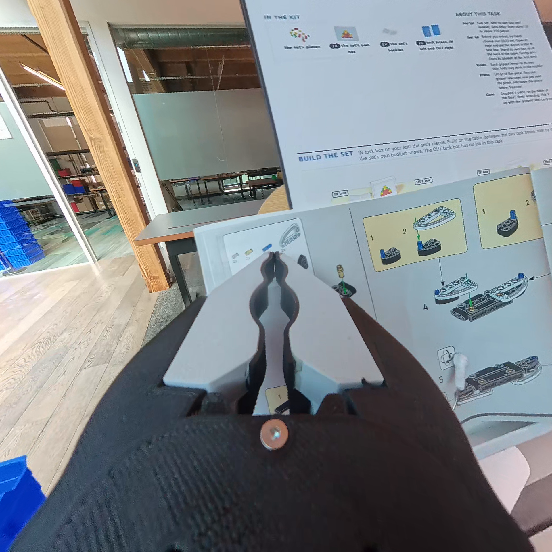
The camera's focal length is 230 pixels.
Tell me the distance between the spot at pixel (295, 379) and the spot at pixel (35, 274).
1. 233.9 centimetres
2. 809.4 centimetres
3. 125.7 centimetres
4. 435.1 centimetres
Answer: 4
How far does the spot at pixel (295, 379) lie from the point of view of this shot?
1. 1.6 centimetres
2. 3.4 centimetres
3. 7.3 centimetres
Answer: 3
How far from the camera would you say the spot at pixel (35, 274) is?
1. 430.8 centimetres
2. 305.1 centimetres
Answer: 2
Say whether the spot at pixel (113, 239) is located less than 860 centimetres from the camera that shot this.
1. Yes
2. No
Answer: 1
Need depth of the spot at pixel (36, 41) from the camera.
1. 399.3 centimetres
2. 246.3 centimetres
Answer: 2
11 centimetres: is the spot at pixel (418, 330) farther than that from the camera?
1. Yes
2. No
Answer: 1
